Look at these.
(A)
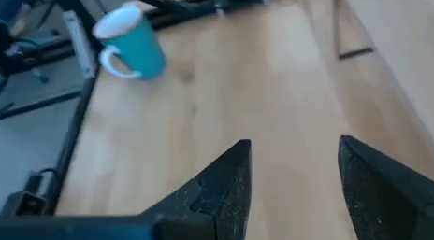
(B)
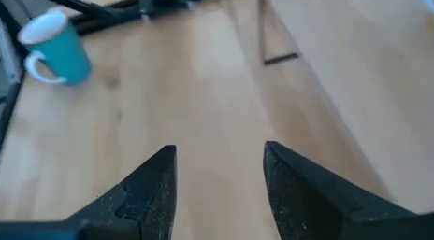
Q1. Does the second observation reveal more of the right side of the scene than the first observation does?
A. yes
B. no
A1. A

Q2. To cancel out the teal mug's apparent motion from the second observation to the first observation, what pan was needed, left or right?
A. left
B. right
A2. B

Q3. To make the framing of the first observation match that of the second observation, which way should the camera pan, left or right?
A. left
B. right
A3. B

